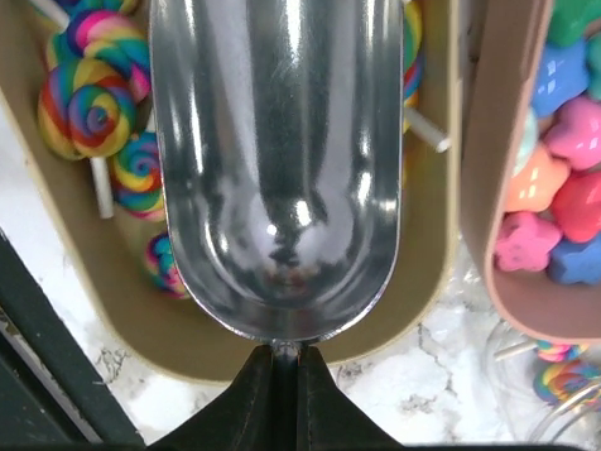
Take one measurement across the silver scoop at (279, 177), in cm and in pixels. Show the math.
True size ≈ 5.6 cm
Opposite edges: (163, 177), (399, 177)
Apparent size = 399 − 163 = 236 px
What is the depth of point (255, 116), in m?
0.111
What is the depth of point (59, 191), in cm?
14.2
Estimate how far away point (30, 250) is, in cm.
18.8
